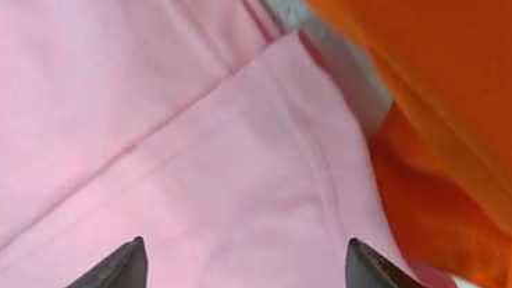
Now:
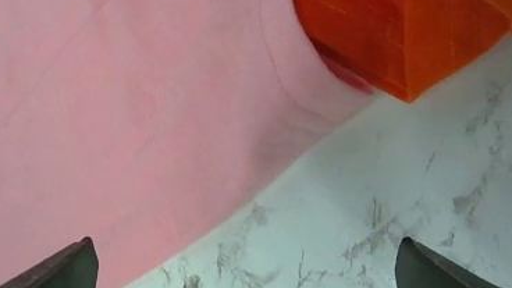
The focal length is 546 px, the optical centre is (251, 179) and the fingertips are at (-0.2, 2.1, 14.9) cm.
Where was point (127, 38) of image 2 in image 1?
[153, 191]
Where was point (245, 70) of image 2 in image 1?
[309, 246]
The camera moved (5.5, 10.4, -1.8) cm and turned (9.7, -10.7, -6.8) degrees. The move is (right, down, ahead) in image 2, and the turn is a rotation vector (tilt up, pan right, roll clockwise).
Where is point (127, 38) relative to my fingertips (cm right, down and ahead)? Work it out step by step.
Same point in image 1: (153, 191)
Lens distortion: small
Corrected for the turn = (153, 191) rotated by (-9.7, 10.7, 6.8) degrees = (249, 278)
Parallax in y = 278 - 38 = 240 px
Pixels from centre = 278 - 179 = 99 px
Depth = (focal length * move down - pixels from centre * move ahead) / parallax = (546 * 10.4 - 99 * (-1.8)) / 240 = (5678.4 - (-178.2)) / 240 = 5856.6 / 240 = 24.4 cm
Right of the camera = (x - centre x) * depth / focal length = (127 - 251) * 24.4 / 546 = -5.5 cm
Down from the camera = (y - centre y) * depth / focal length = (38 - 179) * 24.4 / 546 = -6.3 cm
From the fingertips = (right, down, depth) - fingertips = (-5.5, -6.3, 24.4) - (-0.2, 2.1, 14.9) = (-5.3, -8.4, 9.5) cm
Would the fingertips close on that exact spot? no
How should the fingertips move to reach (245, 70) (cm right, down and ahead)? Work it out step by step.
Same point in image 1: (309, 246)
Lens distortion: small
Corrected for the turn = (309, 246) rotated by (-9.7, 10.7, 6.8) degrees = (405, 361)
Parallax in y = 361 - 70 = 291 px
Pixels from centre = 361 - 179 = 182 px
Depth = (focal length * move down - pixels from centre * move ahead) / parallax = (546 * 10.4 - 182 * (-1.8)) / 291 = (5678.4 - (-327.6)) / 291 = 6006 / 291 = 20.6 cm
Right of the camera = (x - centre x) * depth / focal length = (245 - 251) * 20.6 / 546 = -0.2 cm
Down from the camera = (y - centre y) * depth / focal length = (70 - 179) * 20.6 / 546 = -4.1 cm
From the fingertips = (right, down, depth) - fingertips = (-0.2, -4.1, 20.6) - (-0.2, 2.1, 14.9) = (0.0, -6.2, 5.7) cm
Would the fingertips close on that exact spot? no
